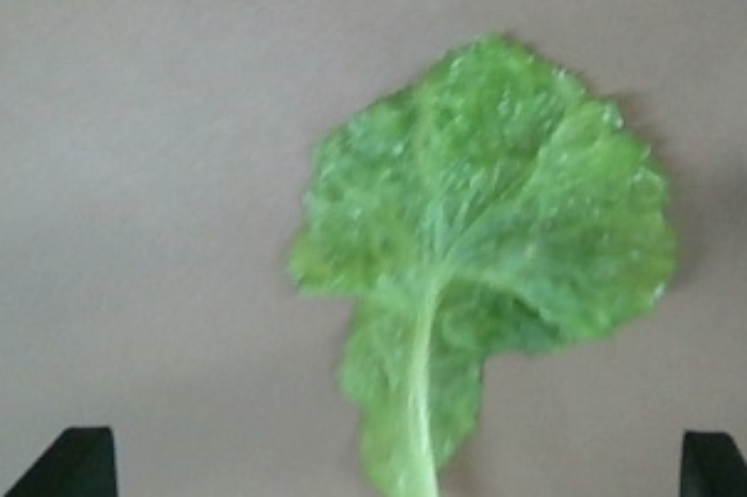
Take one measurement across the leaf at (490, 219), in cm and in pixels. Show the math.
Real span ≈ 13.8 cm
Edge pixels: (344, 390), (594, 100)
Span in pixels = sqrt((594 - 344)^2 + (390 - 100)^2) = 383 px
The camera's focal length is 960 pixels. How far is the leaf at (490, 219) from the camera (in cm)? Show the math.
Depth = focal length * real span / span in pixels = 960 * 13.8 / 383 = 34.6 cm
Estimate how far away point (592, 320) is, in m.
0.313
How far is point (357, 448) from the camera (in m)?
0.350
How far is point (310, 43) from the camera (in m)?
0.341
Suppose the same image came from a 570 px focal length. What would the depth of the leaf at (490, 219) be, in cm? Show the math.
Depth = focal length * real span / span in pixels = 570 * 13.8 / 383 = 20.5 cm
